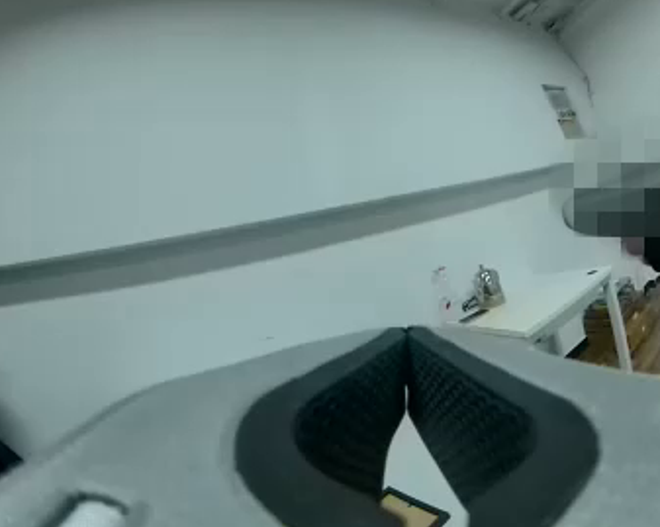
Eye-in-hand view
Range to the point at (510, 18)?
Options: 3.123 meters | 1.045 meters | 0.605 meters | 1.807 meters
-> 1.807 meters
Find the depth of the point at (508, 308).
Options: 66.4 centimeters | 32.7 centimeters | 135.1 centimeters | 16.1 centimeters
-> 135.1 centimeters
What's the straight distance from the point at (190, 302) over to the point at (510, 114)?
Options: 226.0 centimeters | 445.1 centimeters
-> 226.0 centimeters
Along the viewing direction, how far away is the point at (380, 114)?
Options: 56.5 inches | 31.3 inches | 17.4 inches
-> 56.5 inches
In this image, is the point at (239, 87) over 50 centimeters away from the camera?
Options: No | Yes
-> Yes
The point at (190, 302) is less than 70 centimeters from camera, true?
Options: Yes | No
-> No
